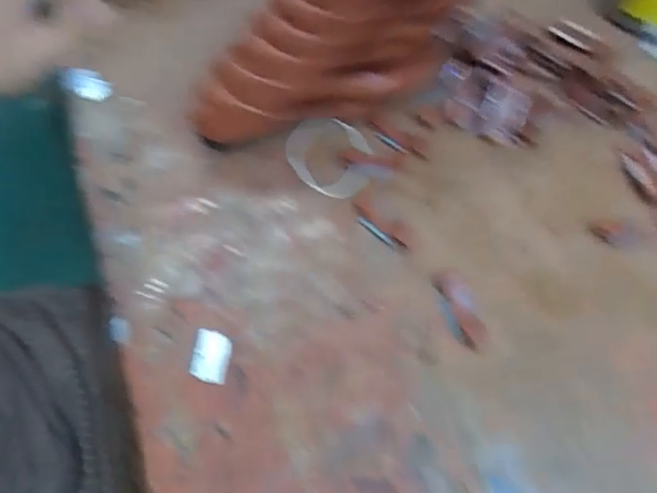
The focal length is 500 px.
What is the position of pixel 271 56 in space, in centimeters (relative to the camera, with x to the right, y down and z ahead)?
(-5.0, -15.8, 44.1)

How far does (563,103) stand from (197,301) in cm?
42.1

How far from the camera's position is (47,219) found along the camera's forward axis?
4.412ft

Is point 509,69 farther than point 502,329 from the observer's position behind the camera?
Yes

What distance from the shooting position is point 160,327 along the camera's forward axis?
416mm

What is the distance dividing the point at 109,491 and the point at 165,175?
29.6 cm

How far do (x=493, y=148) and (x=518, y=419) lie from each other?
27.1 centimetres

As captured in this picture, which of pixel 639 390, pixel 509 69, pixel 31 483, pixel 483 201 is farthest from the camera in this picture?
pixel 509 69

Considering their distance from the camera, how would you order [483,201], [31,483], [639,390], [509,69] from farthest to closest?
[509,69] > [483,201] > [639,390] > [31,483]

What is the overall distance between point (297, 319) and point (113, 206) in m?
0.208

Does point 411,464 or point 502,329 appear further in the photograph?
point 502,329

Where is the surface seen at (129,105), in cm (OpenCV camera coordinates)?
(-21.1, -14.7, 53.5)

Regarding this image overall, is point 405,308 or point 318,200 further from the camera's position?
point 318,200

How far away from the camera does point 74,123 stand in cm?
52.1

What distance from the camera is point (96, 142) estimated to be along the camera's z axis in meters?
0.512

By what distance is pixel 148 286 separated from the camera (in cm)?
43.1

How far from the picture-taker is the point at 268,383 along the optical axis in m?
0.401

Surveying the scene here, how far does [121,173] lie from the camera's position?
19.43 inches

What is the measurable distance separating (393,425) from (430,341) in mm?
80

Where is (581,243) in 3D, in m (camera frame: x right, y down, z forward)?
(0.232, 0.000, 0.492)

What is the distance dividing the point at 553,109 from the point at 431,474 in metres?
0.388

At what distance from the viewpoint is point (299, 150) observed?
50.9cm

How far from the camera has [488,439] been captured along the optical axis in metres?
0.391
